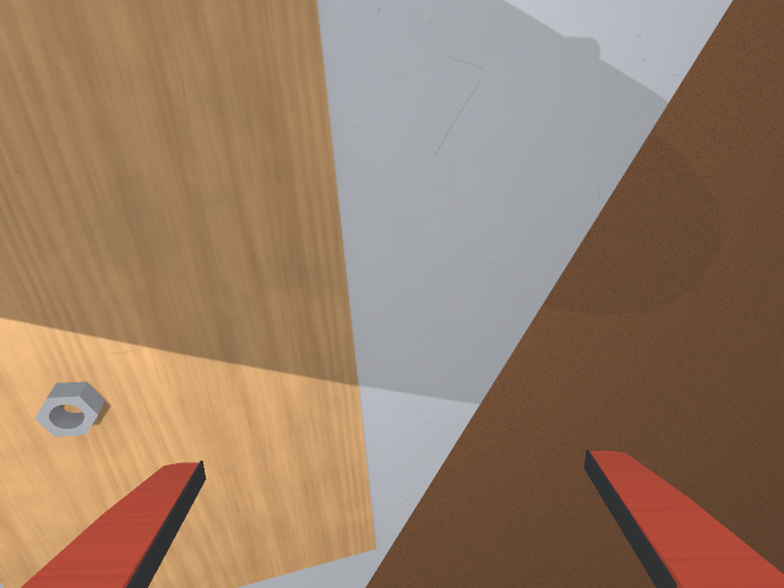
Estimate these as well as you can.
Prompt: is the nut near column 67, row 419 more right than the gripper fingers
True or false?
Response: False.

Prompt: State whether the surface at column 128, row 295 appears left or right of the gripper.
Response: Left.

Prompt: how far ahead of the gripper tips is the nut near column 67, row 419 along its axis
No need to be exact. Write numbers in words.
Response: Nineteen centimetres.

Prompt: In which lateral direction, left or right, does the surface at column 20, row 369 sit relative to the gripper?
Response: Left.

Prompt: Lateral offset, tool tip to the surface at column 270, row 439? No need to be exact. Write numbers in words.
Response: Left ten centimetres.

